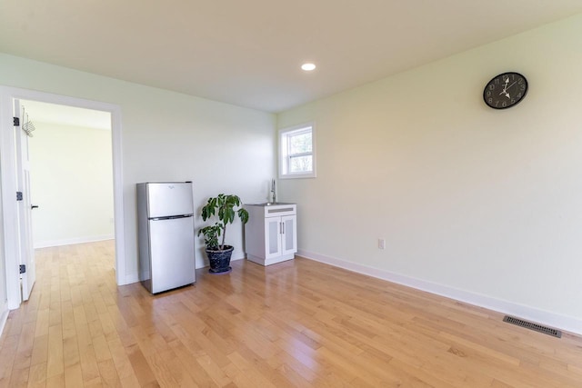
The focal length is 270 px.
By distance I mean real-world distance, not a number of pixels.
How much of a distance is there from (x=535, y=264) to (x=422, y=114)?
176 cm

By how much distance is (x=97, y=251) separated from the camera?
5.03 m

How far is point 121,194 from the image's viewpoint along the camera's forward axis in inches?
127

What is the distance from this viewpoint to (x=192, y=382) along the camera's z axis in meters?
1.63

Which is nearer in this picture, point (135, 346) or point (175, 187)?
point (135, 346)

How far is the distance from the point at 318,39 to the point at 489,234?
95.3 inches

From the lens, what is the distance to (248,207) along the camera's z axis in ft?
13.9

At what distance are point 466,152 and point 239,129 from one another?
320cm

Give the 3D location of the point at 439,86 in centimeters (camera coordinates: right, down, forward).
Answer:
(158, -114, 281)

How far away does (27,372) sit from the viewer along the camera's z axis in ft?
5.68

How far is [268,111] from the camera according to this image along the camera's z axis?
4.70 metres

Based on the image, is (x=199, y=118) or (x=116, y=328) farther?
(x=199, y=118)

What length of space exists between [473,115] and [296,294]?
2560mm

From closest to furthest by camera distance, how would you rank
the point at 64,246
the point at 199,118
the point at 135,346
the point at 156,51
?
the point at 135,346
the point at 156,51
the point at 199,118
the point at 64,246

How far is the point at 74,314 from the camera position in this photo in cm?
252

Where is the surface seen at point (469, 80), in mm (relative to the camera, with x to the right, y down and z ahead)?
(1758, -1118, 2607)

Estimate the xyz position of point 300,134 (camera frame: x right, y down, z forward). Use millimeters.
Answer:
(165, -1035, 4570)

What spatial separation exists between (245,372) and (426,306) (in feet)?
6.02

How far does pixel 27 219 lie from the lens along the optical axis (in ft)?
10.2

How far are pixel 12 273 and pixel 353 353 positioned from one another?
3.32m

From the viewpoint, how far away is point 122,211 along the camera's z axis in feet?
10.6

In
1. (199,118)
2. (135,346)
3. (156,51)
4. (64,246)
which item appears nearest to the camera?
(135,346)

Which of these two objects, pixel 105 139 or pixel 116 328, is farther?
pixel 105 139
